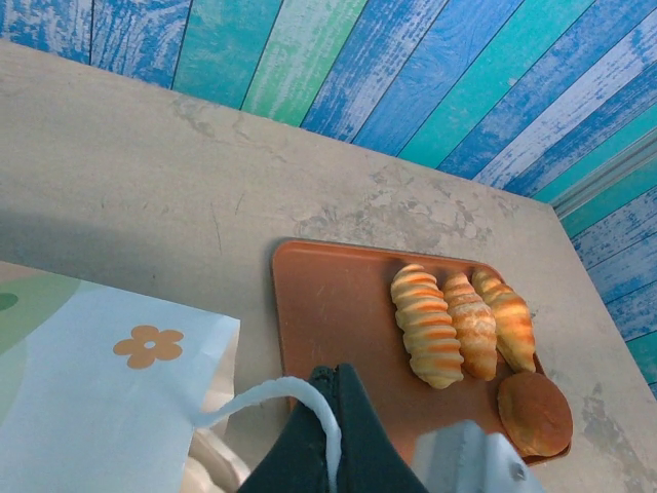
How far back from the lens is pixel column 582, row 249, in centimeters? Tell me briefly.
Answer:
86.9 cm from the camera.
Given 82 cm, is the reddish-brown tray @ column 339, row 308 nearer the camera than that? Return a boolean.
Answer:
True
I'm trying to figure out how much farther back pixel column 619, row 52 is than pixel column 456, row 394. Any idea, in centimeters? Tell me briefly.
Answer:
About 14.1 cm further away.
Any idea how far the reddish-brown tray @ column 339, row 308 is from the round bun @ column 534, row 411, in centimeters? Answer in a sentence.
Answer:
I get 25.0 cm.
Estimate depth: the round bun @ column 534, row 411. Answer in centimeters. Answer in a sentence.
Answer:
It's roughly 45.0 cm from the lens.
